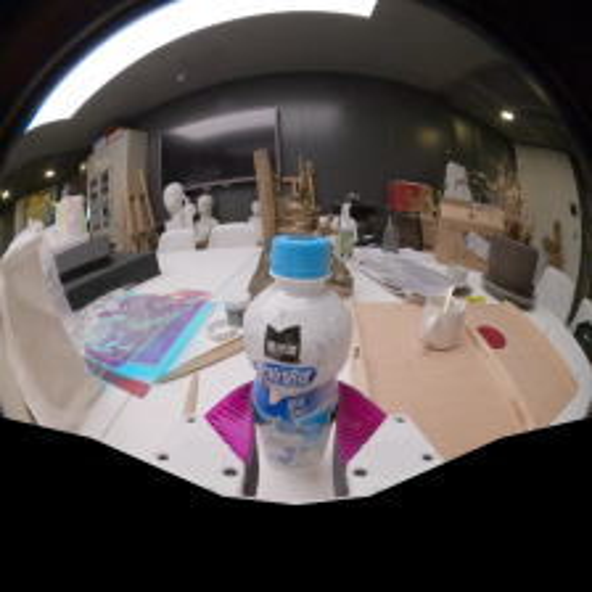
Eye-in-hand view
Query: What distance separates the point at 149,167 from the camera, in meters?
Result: 2.212 meters.
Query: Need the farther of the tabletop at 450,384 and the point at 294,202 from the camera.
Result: The point at 294,202.
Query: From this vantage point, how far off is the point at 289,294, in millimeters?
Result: 95 millimeters.
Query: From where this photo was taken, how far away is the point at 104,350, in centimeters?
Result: 31.3 centimeters.
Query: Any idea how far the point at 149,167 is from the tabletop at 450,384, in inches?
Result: 135.6 inches.
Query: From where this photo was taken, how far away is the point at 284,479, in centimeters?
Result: 18.0 centimeters.
